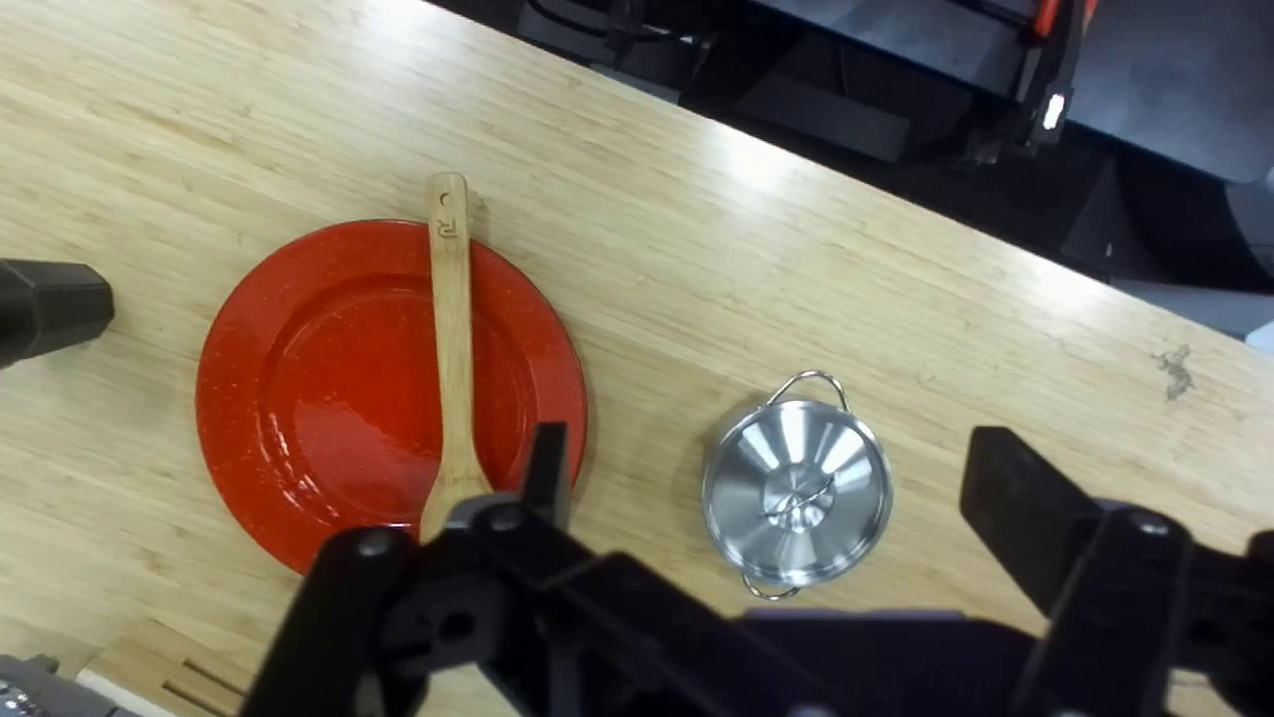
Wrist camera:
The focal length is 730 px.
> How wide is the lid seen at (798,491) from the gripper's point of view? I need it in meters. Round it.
Something like 0.12 meters.
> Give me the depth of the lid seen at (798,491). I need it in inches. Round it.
18 inches.
